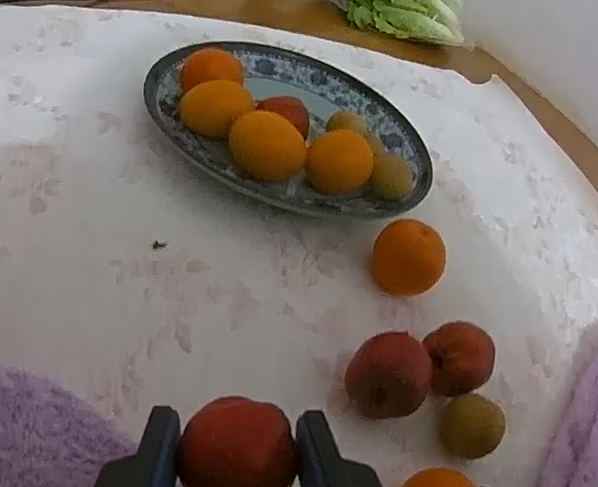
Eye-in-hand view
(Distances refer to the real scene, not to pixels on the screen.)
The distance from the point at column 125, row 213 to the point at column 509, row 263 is 230 mm.
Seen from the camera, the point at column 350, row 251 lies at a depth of 233 mm.
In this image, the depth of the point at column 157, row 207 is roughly 207 mm.
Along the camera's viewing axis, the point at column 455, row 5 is 581 mm out.
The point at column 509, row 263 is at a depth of 283 mm.
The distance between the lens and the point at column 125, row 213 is 198 mm.
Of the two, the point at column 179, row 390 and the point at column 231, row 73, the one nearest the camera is the point at column 179, row 390.
